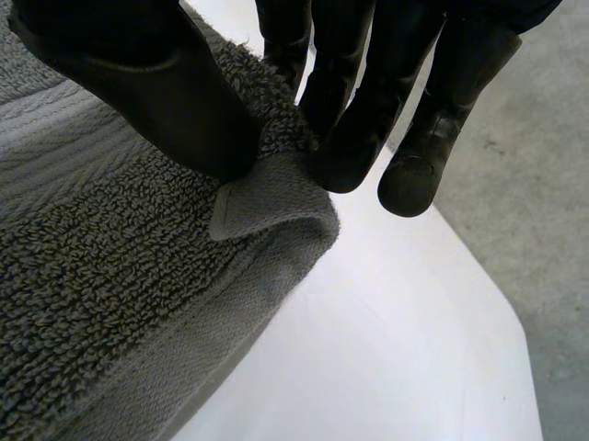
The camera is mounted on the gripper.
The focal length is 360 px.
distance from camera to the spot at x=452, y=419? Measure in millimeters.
Approx. 254 millimeters
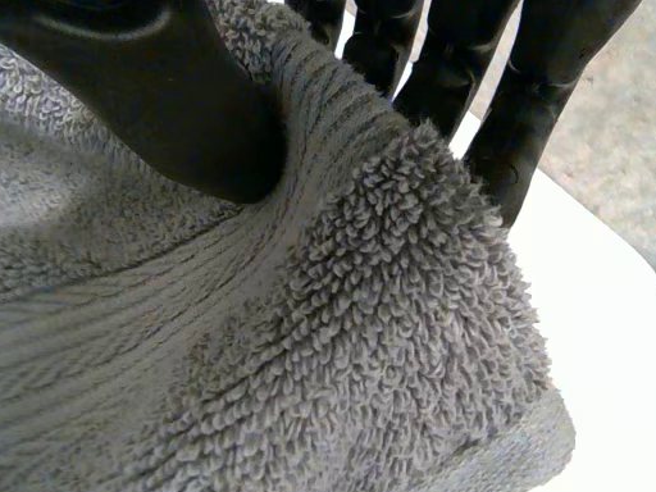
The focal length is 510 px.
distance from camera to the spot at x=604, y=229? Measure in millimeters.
Approx. 591 millimeters
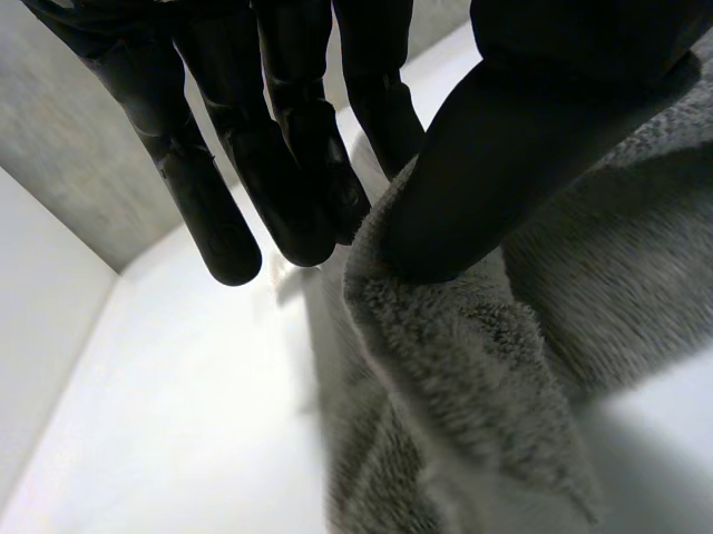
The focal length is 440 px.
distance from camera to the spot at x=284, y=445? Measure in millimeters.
Approx. 205 millimeters
